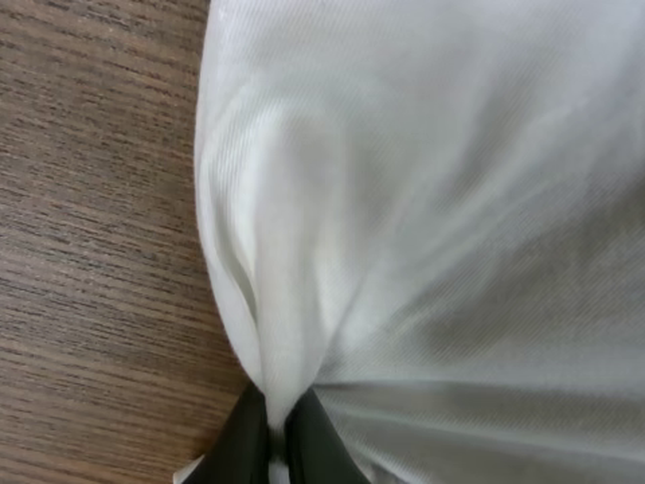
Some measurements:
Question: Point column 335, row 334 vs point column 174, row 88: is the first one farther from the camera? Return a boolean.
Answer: true

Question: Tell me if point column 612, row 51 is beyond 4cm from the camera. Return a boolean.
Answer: true

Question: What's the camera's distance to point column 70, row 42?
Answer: 6.7cm

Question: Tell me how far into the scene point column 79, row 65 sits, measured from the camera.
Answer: 6.8cm

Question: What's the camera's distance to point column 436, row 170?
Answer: 8.0cm

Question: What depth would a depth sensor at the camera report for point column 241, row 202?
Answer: 7.9cm

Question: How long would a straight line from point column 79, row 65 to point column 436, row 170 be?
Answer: 6.3cm

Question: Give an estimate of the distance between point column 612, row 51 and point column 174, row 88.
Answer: 7.2cm

